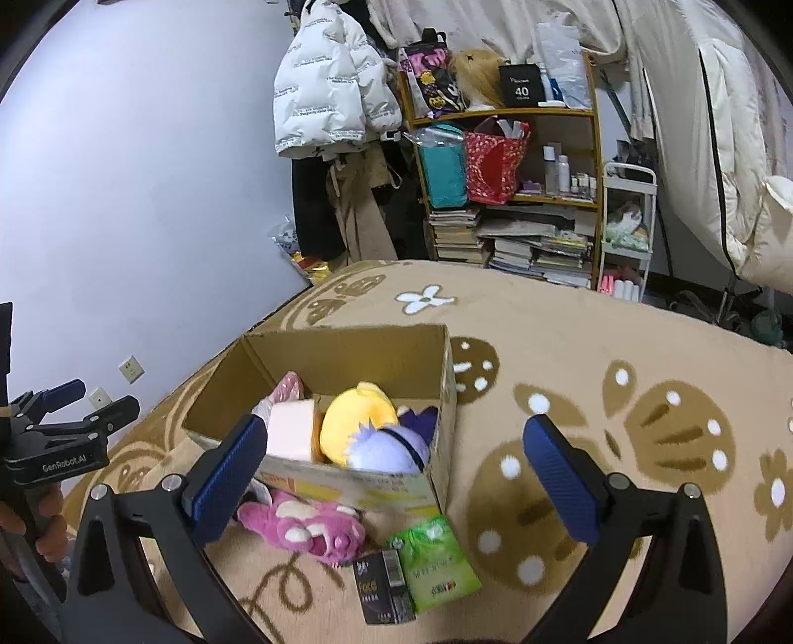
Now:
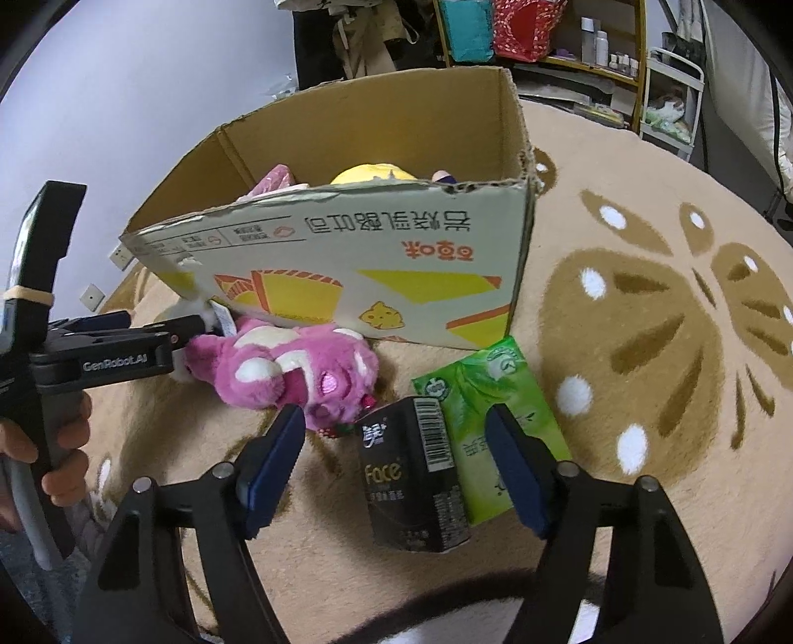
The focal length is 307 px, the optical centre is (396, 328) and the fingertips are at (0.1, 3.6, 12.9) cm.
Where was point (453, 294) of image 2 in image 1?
[403, 500]
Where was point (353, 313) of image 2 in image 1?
[349, 500]
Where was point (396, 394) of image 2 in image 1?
[376, 543]
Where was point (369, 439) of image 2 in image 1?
[360, 569]
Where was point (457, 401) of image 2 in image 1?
[409, 550]
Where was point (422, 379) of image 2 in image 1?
[390, 537]
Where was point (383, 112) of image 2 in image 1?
[367, 350]
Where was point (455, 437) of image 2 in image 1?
[407, 568]
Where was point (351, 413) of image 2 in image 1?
[350, 555]
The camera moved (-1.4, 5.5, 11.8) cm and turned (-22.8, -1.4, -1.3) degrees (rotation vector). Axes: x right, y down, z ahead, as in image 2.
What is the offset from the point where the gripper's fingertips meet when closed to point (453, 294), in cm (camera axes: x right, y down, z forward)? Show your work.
Match in image 1: (403, 500)
Lens distortion: too large to triangulate
Estimated depth ≈ 12.4 cm
Right of the camera = (x - centre x) × depth / focal length = (453 - 396) × 12.4 / 307 = 2.3 cm
Down from the camera = (y - centre y) × depth / focal length = (294 - 328) × 12.4 / 307 = -1.4 cm
From the fingertips = (right, down, depth) - fingertips = (2.3, -1.4, 12.4) - (0.1, 3.6, 12.9) = (2.2, -5.0, -0.5) cm
Is that point where the fingertips would close? no
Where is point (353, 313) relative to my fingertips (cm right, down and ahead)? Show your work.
Match in image 1: (349, 500)
Lens distortion: too large to triangulate
Estimated depth ≈ 16.0 cm
Right of the camera = (x - centre x) × depth / focal length = (353 - 396) × 16.0 / 307 = -2.2 cm
Down from the camera = (y - centre y) × depth / focal length = (313 - 328) × 16.0 / 307 = -0.8 cm
From the fingertips = (right, down, depth) - fingertips = (-2.2, -0.8, 16.0) - (0.1, 3.6, 12.9) = (-2.3, -4.4, 3.1) cm
Is that point where the fingertips would close? no
